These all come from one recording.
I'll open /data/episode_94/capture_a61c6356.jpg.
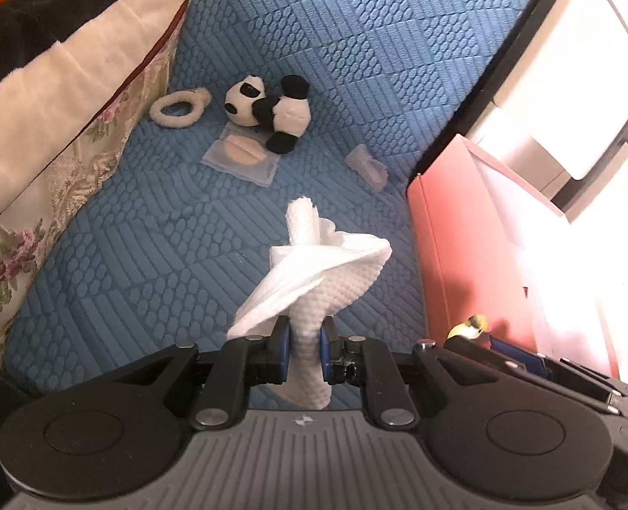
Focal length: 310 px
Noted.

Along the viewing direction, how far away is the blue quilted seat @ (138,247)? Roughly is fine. approximately 24 cm
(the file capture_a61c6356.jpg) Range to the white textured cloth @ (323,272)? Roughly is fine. approximately 14 cm
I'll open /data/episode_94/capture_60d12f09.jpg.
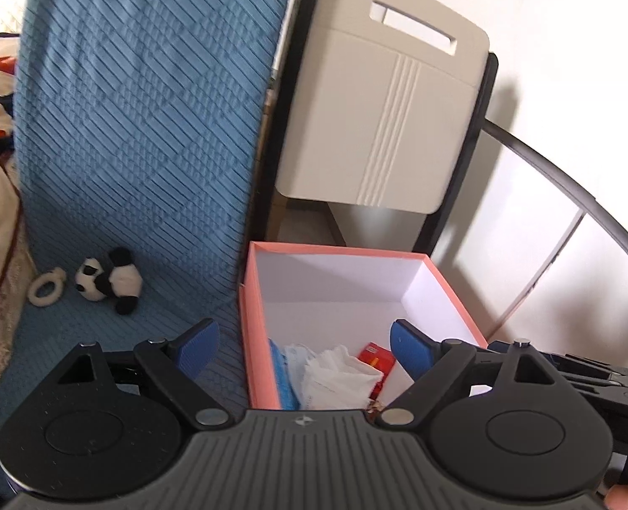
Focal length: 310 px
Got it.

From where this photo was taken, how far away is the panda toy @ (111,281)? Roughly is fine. approximately 39 cm
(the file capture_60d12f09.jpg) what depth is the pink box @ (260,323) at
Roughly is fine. approximately 33 cm
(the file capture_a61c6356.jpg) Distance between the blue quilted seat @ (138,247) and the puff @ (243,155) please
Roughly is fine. approximately 16 cm
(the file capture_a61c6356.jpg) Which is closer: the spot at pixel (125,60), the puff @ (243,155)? the spot at pixel (125,60)
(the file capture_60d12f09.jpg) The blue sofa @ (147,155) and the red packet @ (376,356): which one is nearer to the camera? the blue sofa
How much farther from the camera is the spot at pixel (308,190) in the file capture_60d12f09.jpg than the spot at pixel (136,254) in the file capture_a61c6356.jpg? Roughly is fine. 20 cm
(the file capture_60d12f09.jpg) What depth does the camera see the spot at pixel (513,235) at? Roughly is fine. approximately 49 cm
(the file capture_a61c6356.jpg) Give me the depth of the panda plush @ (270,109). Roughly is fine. approximately 34 cm
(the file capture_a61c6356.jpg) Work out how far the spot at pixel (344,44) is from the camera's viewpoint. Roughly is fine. approximately 30 cm
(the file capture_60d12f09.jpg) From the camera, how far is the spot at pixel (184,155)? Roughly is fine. approximately 35 cm
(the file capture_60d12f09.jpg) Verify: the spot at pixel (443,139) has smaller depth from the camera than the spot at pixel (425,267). yes
